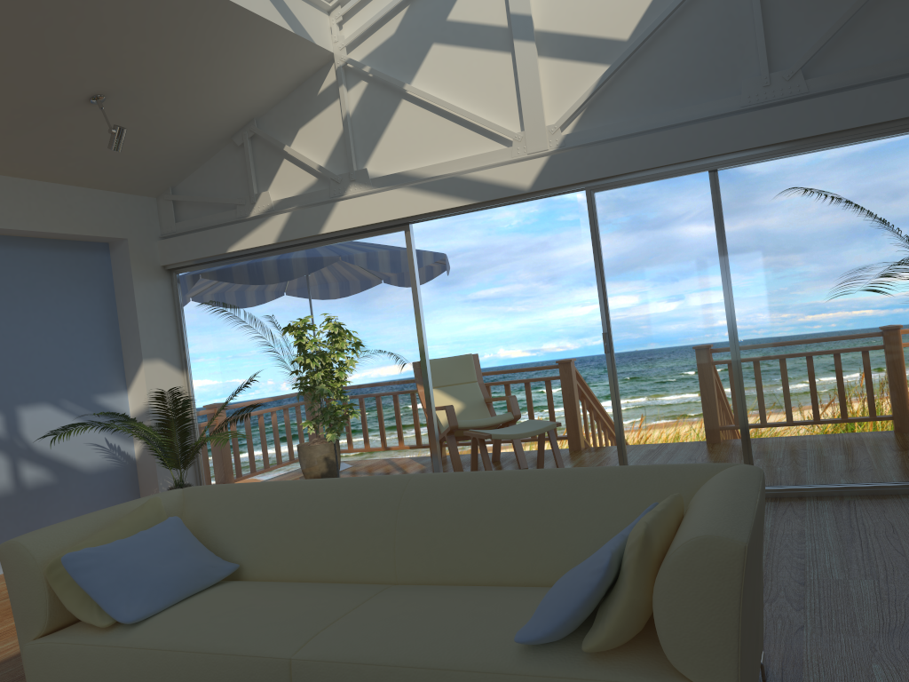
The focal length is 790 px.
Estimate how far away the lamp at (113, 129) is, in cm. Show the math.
Edge pixels: (99, 94), (120, 151)
Physical size ~ 37.7 cm
Size in pixels = sqrt((120 - 99)**2 + (151 - 94)**2) = 61 px
Depth = focal length * physical size / size in pixels = 790 * 37.7 / 61 = 488.2 cm
